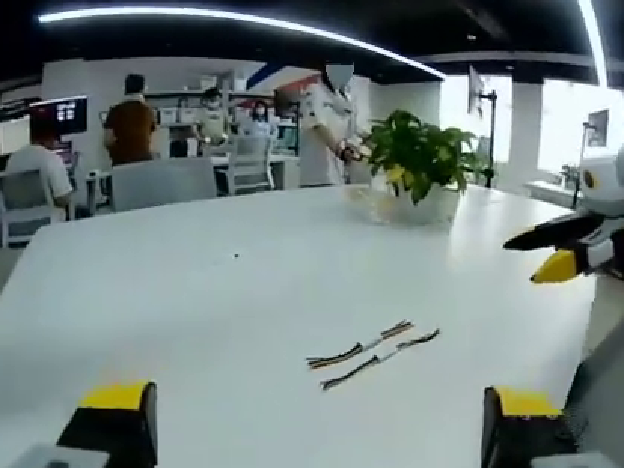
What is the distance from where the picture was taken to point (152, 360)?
311 mm

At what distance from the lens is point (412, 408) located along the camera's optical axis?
10.30 inches

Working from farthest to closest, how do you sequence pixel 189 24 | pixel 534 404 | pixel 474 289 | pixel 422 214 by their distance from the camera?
pixel 189 24, pixel 422 214, pixel 474 289, pixel 534 404

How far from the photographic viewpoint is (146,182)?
115.7 centimetres

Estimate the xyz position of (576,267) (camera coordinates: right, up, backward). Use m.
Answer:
(0.284, -0.034, -0.254)

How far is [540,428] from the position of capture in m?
0.06

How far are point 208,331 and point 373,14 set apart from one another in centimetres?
468.1

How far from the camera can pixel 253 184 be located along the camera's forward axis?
3.11 metres

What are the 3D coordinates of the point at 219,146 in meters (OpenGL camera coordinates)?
(-1.192, 1.119, -3.866)

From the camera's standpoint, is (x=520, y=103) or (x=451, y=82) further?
(x=451, y=82)

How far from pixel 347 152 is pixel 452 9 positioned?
3.38 meters

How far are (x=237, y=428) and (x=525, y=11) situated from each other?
15.570 feet

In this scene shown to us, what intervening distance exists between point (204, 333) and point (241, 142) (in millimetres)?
2942

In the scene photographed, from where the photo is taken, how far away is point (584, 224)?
10.66 inches

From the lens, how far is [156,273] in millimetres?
534

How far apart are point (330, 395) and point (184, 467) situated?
15.7 centimetres

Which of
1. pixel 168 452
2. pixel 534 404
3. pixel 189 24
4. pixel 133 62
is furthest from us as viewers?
pixel 133 62

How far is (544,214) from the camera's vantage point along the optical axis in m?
1.19

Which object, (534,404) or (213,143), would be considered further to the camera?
(213,143)

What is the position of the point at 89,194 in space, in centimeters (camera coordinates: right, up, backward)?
(-202.5, 36.7, -237.3)

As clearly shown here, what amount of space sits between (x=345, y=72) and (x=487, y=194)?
45.83 inches

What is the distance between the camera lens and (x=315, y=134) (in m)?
1.83

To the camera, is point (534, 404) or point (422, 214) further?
point (422, 214)
